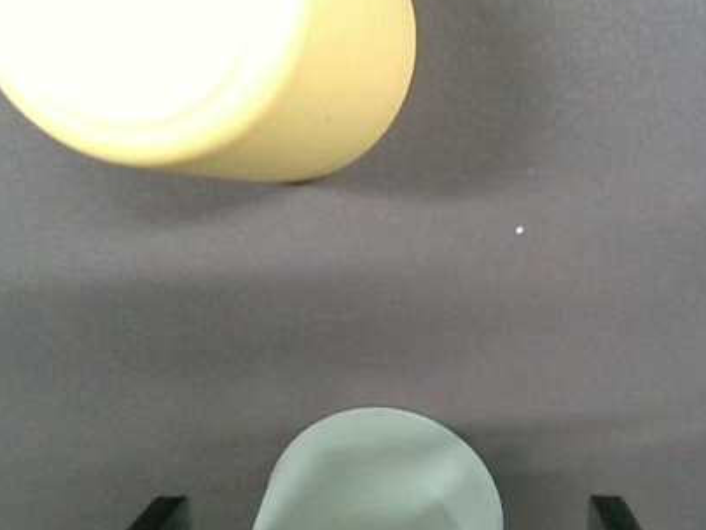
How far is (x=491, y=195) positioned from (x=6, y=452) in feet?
0.569

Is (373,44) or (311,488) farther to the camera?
(311,488)

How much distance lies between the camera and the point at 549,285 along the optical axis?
191mm

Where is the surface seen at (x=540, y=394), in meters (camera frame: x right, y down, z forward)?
(0.057, 0.039, 0.198)

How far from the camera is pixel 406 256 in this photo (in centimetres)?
19.5

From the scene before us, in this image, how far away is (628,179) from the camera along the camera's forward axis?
0.597 feet

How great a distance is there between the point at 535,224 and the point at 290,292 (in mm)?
74

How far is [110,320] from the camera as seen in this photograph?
0.694ft

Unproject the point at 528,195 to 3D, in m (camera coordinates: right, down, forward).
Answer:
(0.049, -0.020, 0.187)

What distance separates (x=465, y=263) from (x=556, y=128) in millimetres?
45

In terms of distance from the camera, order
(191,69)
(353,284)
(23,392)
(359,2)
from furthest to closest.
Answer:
(23,392), (353,284), (359,2), (191,69)

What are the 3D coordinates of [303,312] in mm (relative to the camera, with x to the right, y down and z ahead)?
(-14, 14, 203)

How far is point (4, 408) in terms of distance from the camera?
22.2 cm

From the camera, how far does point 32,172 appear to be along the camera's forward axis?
205mm

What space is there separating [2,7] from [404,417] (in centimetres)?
14.5

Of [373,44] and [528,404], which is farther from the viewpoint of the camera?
[528,404]

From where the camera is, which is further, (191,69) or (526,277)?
(526,277)

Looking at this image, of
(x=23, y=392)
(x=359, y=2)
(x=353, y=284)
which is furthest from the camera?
(x=23, y=392)

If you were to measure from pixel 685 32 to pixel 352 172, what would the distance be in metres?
0.097

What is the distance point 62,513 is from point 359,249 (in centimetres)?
13.3

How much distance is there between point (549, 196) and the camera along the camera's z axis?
0.186m

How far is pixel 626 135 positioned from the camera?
18.0 centimetres

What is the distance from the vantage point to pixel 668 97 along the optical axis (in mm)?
176
